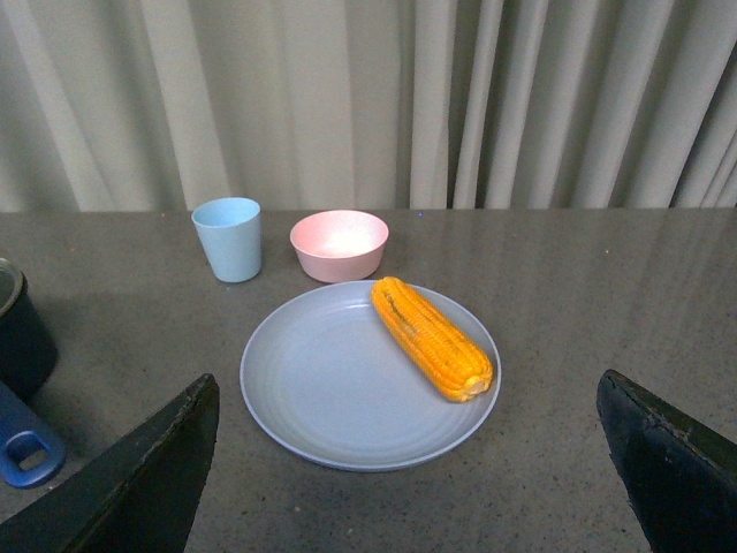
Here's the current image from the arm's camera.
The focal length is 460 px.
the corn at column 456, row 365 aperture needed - 4.8 centimetres
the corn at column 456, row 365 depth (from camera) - 37.2 centimetres
